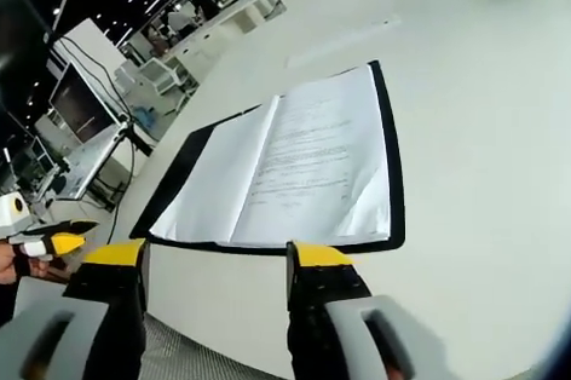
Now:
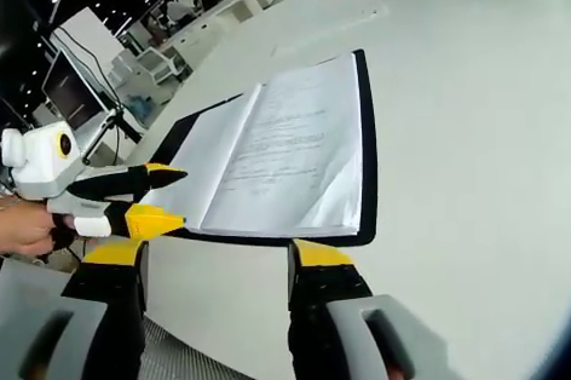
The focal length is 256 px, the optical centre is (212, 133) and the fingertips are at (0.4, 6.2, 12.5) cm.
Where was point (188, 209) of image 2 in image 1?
[215, 223]
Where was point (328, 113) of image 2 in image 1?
[352, 124]
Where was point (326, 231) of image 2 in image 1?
[360, 238]
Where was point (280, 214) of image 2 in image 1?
[313, 225]
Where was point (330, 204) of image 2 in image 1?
[363, 213]
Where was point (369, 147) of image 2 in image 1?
[393, 156]
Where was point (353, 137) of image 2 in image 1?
[378, 147]
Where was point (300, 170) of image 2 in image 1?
[330, 181]
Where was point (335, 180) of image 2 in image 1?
[365, 190]
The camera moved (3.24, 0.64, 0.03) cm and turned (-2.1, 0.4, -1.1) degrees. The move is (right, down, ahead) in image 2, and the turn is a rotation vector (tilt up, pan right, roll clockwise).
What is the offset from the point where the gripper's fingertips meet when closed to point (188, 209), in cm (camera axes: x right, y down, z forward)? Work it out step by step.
Same point in image 1: (215, 223)
Lens distortion: small
Corrected for the turn = (215, 223) rotated by (2.1, -0.4, 1.1) degrees = (212, 213)
Disparity in x = 212 - 188 = 24 px
Pixels from centre = 212 - 212 = 0 px
Depth = (focal length · move right - pixels from centre · move ahead) / disparity = (256 · 3.24 - 0 · 0.03) / 24 = (829.44 - 0) / 24 = 829.44 / 24 = 34.6 cm
Right of the camera ≈ -3.4 cm
Down from the camera ≈ 10.7 cm
From the fingertips = (right, down, depth) - fingertips = (-3.4, 10.7, 34.6) - (0.4, 6.2, 12.5) = (-3.8, 4.5, 22.1) cm
Is that point where the fingertips would close? no
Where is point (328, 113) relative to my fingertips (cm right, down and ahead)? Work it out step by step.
Same point in image 1: (352, 124)
Lens distortion: too large to triangulate
Estimated depth ≈ 29.4 cm
Right of the camera ≈ 14.4 cm
Down from the camera ≈ -2.5 cm
From the fingertips = (right, down, depth) - fingertips = (14.4, -2.5, 29.4) - (0.4, 6.2, 12.5) = (14.0, -8.7, 16.9) cm
Is that point where the fingertips would close? no
